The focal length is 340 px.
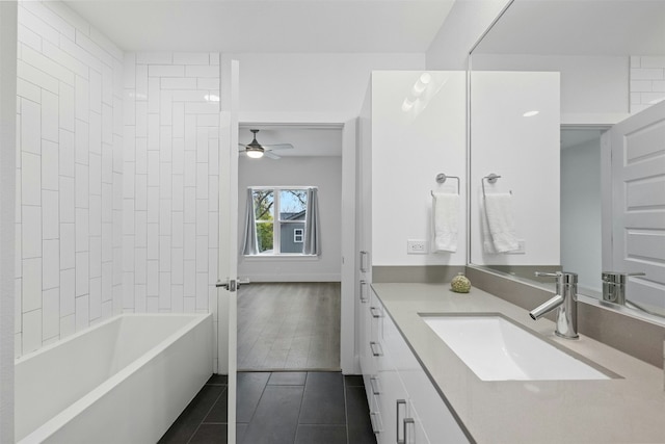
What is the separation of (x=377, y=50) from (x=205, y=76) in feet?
4.42

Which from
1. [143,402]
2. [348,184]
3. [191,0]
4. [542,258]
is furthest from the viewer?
[348,184]

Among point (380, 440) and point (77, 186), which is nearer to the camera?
point (380, 440)

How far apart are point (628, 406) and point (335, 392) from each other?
1997 millimetres

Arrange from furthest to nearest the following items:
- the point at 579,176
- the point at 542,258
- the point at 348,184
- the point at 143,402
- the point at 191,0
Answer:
1. the point at 348,184
2. the point at 191,0
3. the point at 143,402
4. the point at 542,258
5. the point at 579,176

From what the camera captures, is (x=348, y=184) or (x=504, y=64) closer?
(x=504, y=64)

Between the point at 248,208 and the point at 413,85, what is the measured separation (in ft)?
17.7

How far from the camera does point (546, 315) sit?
1244 millimetres

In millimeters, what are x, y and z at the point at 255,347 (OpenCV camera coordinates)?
(-730, 1186, 3223)

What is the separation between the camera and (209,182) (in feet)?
8.71

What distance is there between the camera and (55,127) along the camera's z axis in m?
2.00

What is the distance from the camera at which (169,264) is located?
2678mm

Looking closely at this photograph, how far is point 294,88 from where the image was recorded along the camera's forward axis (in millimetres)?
2668

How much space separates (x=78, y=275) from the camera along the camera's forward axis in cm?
222

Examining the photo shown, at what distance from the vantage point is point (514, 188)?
155 cm

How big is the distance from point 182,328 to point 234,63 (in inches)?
71.7

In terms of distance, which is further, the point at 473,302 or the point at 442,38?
the point at 442,38

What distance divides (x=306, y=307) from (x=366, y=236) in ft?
9.82

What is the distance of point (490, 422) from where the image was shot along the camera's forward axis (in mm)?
583

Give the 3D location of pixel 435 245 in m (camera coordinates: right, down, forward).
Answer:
(0.57, 0.13, 1.87)

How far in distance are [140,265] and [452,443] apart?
8.77 ft

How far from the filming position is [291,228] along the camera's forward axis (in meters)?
7.05

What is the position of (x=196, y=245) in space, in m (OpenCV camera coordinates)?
(-1.06, 0.19, 2.67)
